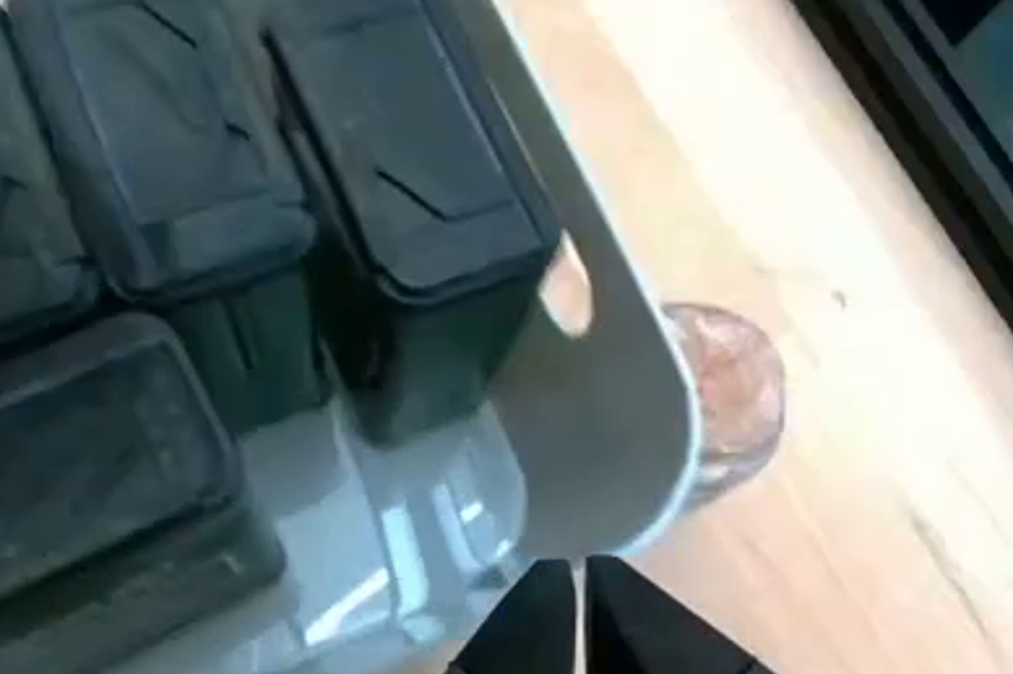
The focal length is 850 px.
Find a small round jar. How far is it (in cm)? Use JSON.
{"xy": [722, 391], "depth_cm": 15.6}
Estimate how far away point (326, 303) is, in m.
0.144
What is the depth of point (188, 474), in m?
0.110
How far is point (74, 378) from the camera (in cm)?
11.0
